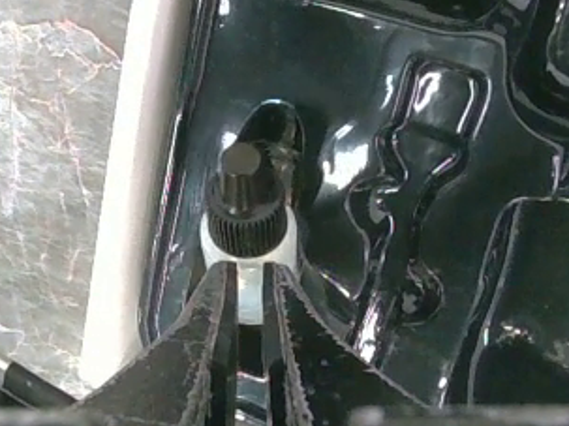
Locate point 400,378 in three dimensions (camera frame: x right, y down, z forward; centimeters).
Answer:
(1.4, 2.0, 9.0)

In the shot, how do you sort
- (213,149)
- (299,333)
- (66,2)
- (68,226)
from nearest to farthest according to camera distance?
(299,333)
(213,149)
(66,2)
(68,226)

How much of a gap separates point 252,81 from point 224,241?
0.033 m

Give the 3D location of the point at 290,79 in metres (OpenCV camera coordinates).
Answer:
(0.001, -0.027, 0.146)

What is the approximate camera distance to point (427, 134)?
14.1 cm

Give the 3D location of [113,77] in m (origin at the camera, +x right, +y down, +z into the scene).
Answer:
(-0.053, -0.042, 0.223)

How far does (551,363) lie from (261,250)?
0.063 metres

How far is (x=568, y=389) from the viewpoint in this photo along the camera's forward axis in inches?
6.02

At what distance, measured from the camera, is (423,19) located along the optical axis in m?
0.135

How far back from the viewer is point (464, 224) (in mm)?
145

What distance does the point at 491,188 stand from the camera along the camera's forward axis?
14.1 cm

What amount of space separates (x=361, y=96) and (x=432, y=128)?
15mm

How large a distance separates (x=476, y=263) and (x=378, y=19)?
0.169ft

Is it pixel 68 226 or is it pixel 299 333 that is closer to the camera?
pixel 299 333

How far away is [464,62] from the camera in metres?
0.135

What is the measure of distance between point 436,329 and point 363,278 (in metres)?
0.018

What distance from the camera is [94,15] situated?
0.721ft

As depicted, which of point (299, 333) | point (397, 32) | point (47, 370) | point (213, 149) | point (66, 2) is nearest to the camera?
point (299, 333)

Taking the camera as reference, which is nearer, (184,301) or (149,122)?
(184,301)

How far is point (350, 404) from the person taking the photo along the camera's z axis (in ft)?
0.272

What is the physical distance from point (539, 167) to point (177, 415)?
0.088 metres

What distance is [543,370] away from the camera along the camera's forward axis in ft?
0.502

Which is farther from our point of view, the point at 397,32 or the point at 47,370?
the point at 47,370
